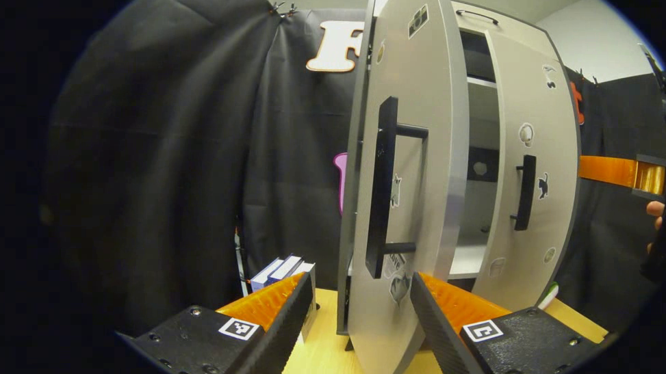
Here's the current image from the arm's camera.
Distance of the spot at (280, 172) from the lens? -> 75 centimetres
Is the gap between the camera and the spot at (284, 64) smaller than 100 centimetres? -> Yes
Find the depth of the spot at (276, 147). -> 74 centimetres
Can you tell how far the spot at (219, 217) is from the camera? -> 59 centimetres
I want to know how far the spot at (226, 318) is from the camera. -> 7 centimetres
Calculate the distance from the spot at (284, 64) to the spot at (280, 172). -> 48 centimetres
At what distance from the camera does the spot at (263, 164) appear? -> 72 centimetres
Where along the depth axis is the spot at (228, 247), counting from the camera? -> 64 centimetres
